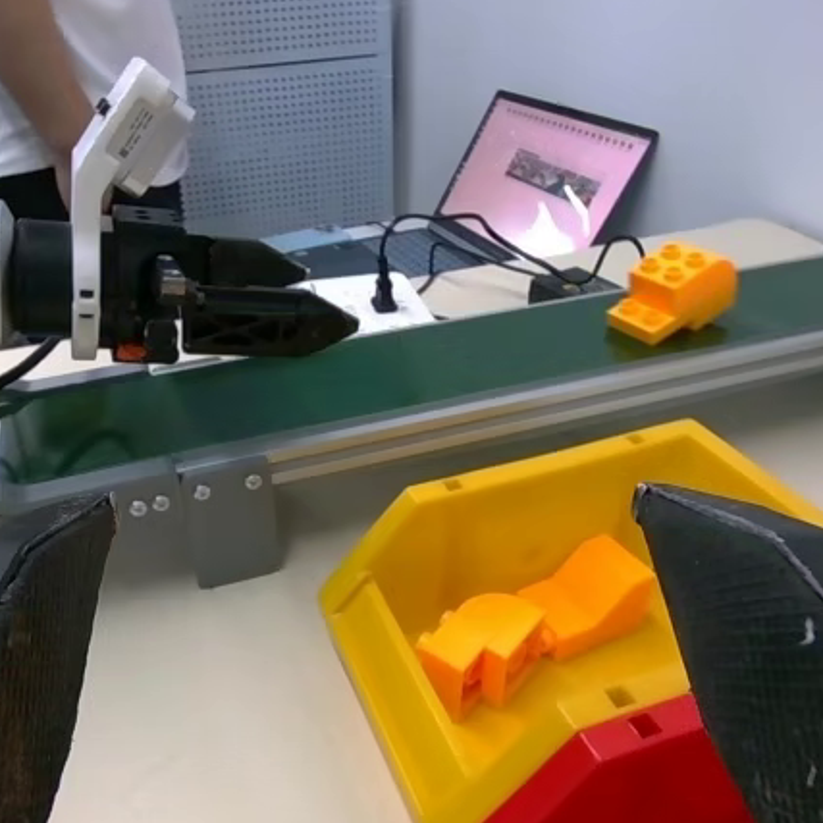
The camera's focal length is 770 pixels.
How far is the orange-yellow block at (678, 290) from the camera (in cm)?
41.1
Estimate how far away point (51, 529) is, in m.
0.083
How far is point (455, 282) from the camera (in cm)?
69.9
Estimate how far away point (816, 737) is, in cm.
6.7
